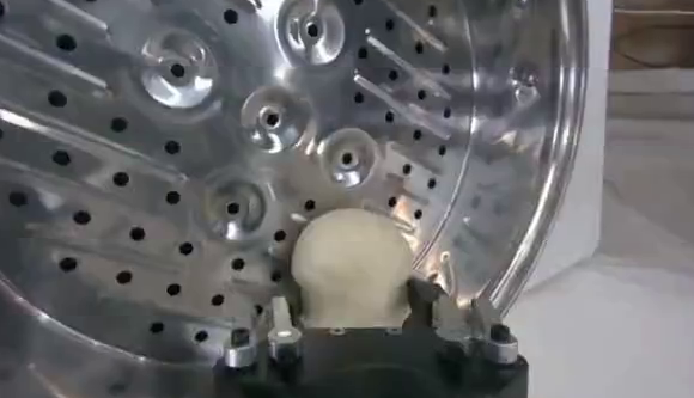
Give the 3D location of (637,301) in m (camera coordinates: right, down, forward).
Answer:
(0.396, 0.140, 0.541)

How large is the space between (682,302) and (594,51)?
0.355 metres

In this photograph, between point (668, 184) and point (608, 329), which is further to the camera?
point (668, 184)

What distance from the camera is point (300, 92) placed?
213mm

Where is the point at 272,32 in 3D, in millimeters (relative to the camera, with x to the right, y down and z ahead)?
(-38, -84, 199)

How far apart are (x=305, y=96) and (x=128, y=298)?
0.136m

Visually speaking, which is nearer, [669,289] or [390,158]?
[390,158]

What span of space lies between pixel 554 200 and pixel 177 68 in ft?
0.692

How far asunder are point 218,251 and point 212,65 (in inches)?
3.68

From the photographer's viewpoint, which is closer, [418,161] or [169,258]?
[169,258]

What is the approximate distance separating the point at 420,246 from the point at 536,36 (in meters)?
0.141

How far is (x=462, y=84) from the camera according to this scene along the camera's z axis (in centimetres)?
25.9

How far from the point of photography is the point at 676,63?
1.019 m

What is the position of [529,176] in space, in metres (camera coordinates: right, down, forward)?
(0.107, -0.013, 0.234)

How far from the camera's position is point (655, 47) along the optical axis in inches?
41.91

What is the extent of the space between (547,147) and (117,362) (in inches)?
10.01

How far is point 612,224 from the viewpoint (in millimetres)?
729

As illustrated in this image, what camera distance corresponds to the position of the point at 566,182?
0.746ft

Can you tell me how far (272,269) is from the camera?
22.4 centimetres

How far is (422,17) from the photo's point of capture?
0.239 metres

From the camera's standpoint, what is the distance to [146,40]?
0.566ft

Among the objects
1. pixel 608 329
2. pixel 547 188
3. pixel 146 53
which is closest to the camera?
pixel 146 53

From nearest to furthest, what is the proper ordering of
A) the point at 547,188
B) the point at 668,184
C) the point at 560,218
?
1. the point at 547,188
2. the point at 560,218
3. the point at 668,184
